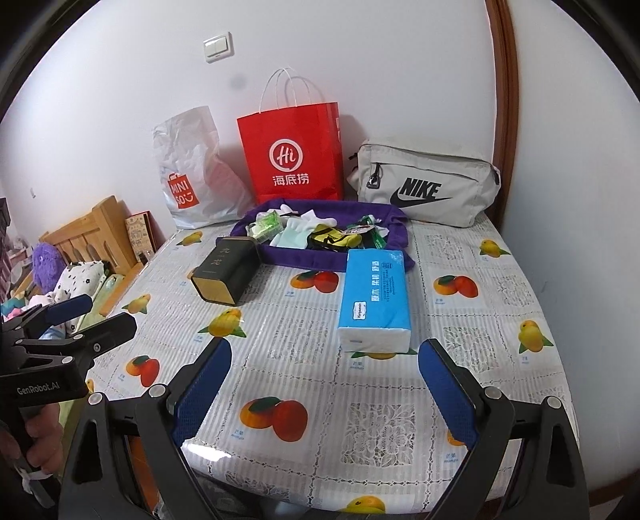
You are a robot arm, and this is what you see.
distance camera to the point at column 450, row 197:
491 millimetres.
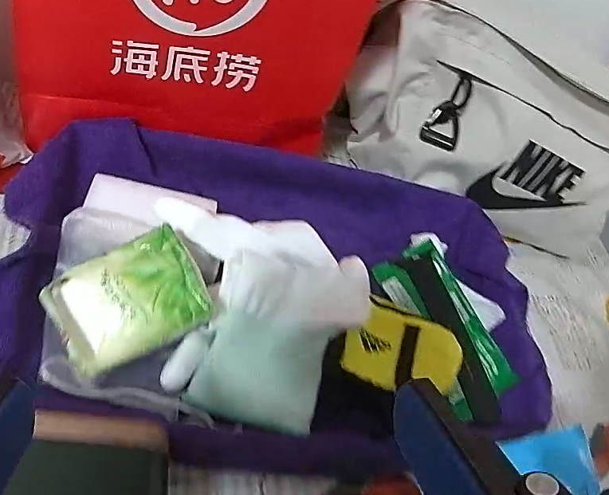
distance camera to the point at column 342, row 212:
380 millimetres.
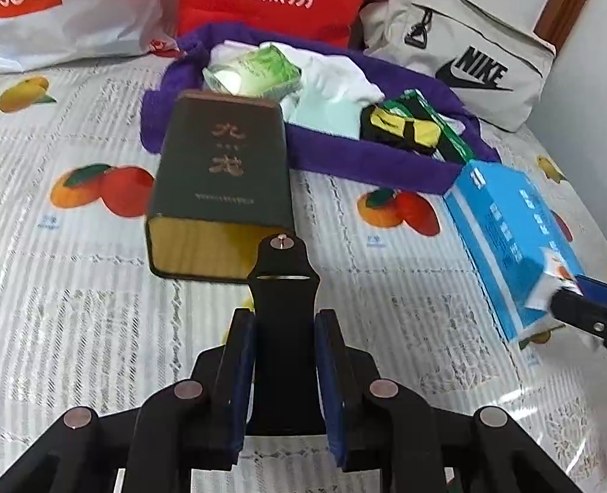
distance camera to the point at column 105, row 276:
203 millimetres.
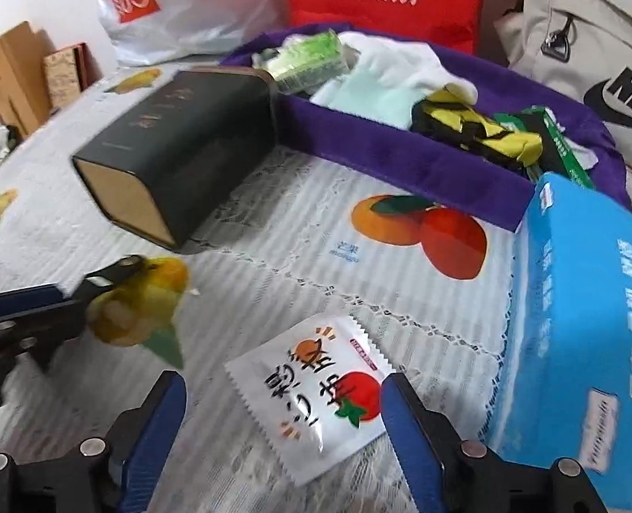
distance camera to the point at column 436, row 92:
234 millimetres.
